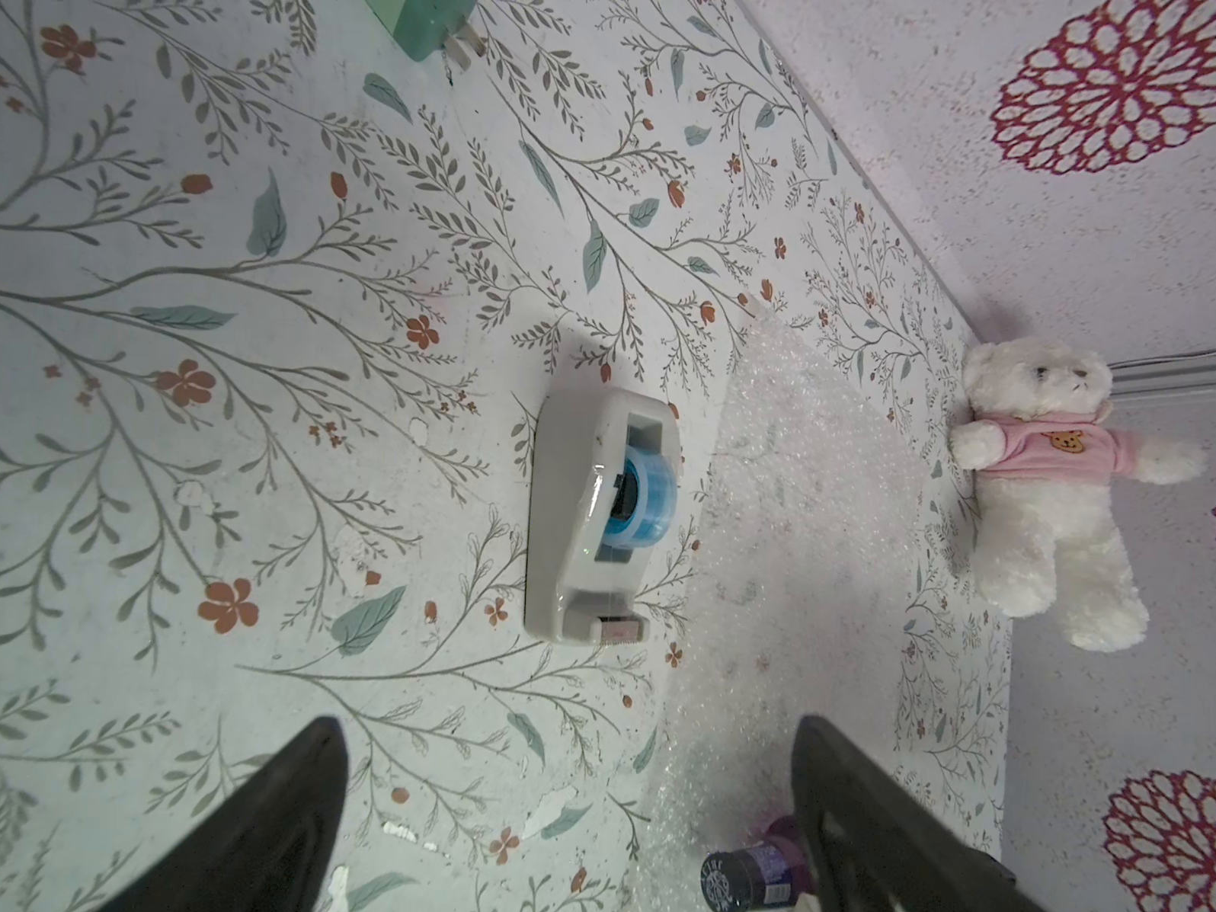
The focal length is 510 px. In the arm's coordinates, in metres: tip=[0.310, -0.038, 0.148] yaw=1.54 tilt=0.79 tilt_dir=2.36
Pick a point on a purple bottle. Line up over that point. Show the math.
Purple bottle: at (756, 878)
Going straight down, the gripper lands at: (384, 609)
Gap right in the image ~ 0.195 m
Gap up in the image ~ -0.154 m
Image right, in the arm's axes = (cos(yaw), sin(yaw)) = (cos(1.54), sin(1.54)) = (0.031, 1.000)
Image up, in the arm's axes = (-sin(yaw), cos(yaw)) = (-1.000, 0.031)
Move = gap right * image right + gap up * image up = 0.195 * (0.031, 1.000) + (-0.154) * (-1.000, 0.031) = (0.160, 0.190) m
Goal = tip + move = (0.310, -0.038) + (0.160, 0.190) = (0.470, 0.152) m
Length of the move = sqrt(0.160**2 + 0.190**2) = 0.248 m
Lined up before the move (within 0.02 m)? 0.248 >= 0.02, so no
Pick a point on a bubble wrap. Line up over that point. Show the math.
Bubble wrap: at (807, 528)
Going straight down, the gripper lands at: (384, 609)
Gap right in the image ~ 0.297 m
Gap up in the image ~ 0.021 m
Image right, in the arm's axes = (cos(yaw), sin(yaw)) = (cos(1.54), sin(1.54)) = (0.031, 1.000)
Image up, in the arm's axes = (-sin(yaw), cos(yaw)) = (-1.000, 0.031)
Move = gap right * image right + gap up * image up = 0.297 * (0.031, 1.000) + 0.021 * (-1.000, 0.031) = (-0.012, 0.298) m
Goal = tip + move = (0.310, -0.038) + (-0.012, 0.298) = (0.298, 0.260) m
Length of the move = sqrt((-0.012)**2 + 0.298**2) = 0.298 m
Lined up before the move (within 0.02 m)? 0.298 >= 0.02, so no
